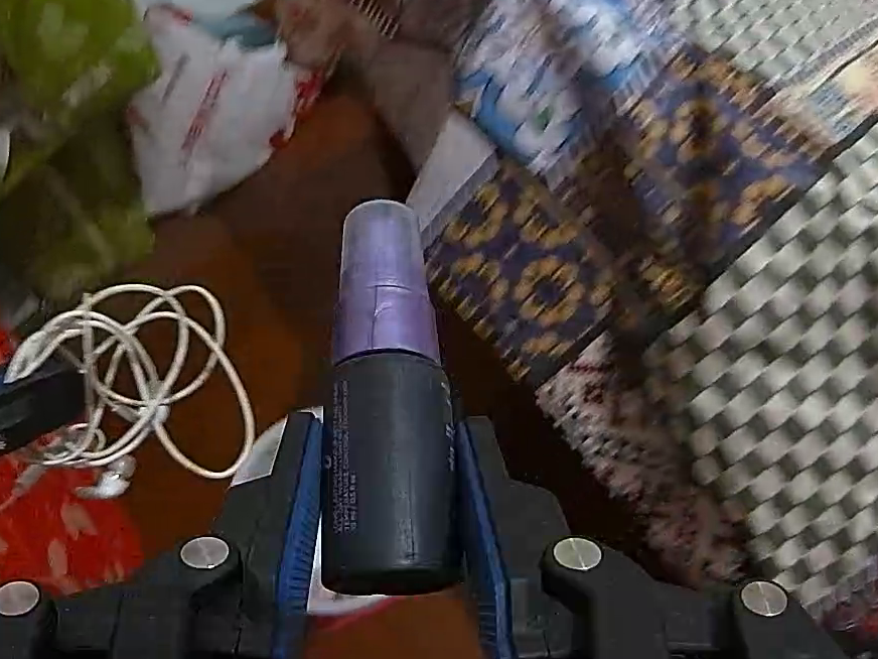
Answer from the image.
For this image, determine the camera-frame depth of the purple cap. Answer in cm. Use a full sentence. The camera is separated from the purple cap by 13.0 cm.
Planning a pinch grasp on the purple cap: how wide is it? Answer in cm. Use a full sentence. The purple cap has a width of 1.9 cm.
